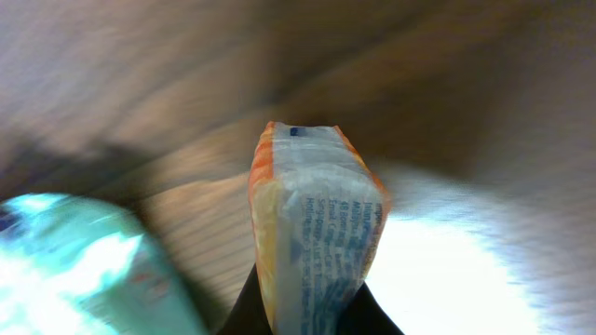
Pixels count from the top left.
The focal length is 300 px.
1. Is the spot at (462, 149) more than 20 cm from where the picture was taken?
no
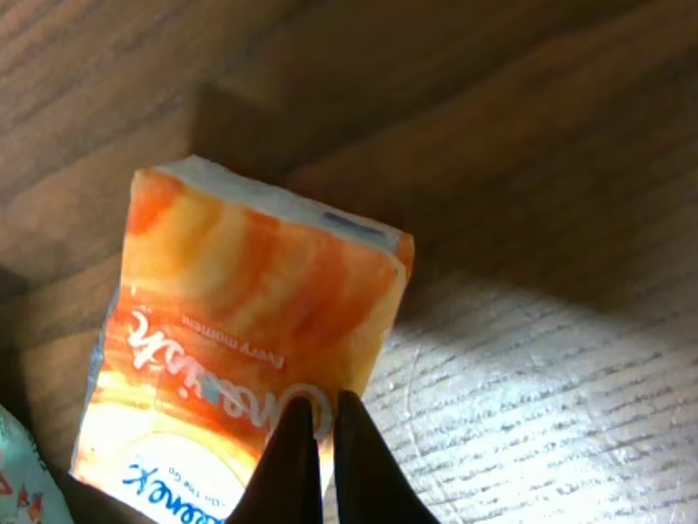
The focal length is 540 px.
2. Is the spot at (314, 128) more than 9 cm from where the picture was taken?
yes
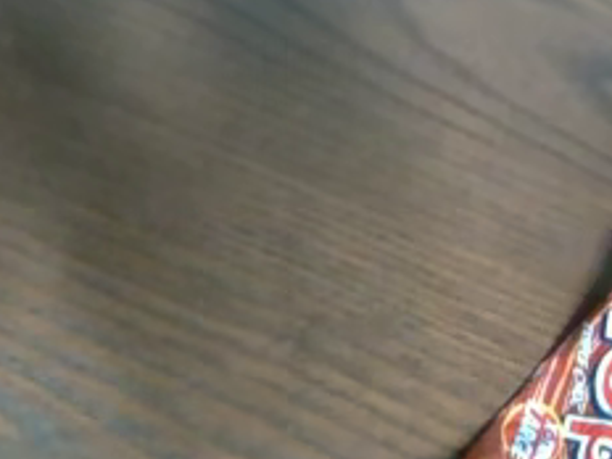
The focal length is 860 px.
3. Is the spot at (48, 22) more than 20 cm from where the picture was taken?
yes
